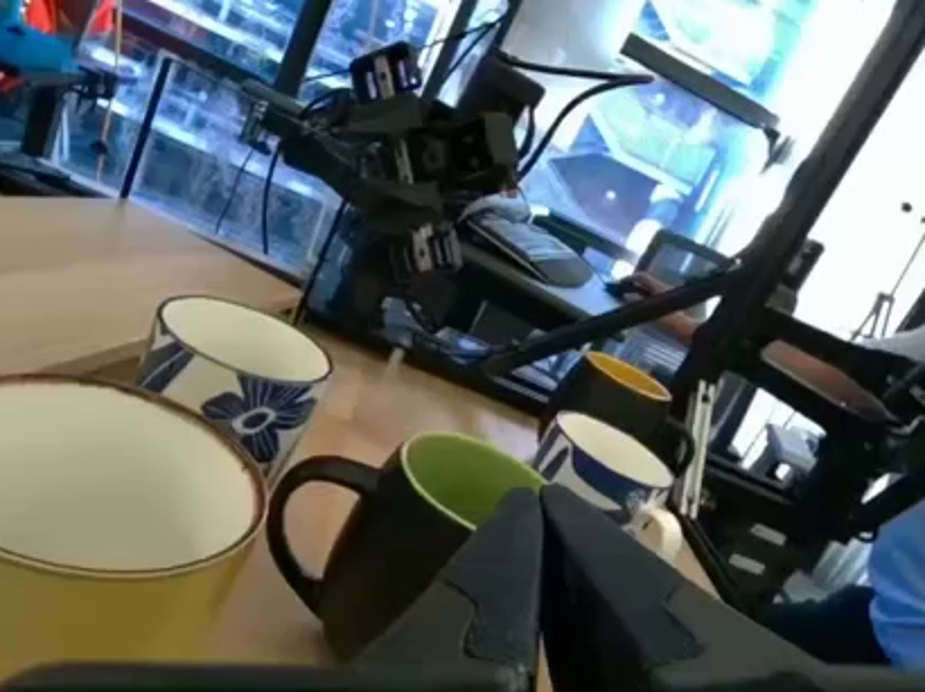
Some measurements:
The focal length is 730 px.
- Dragging the mouse pointer from the yellow mug at x=68, y=517 to the green mug at x=470, y=478 in this image, which way would it move, right or left?
- right
- To wedge a folded napkin into the gap between the yellow mug at x=68, y=517 and the green mug at x=470, y=478, which side of the green mug at x=470, y=478 should it go against, from the camera's view: left or right?
- left
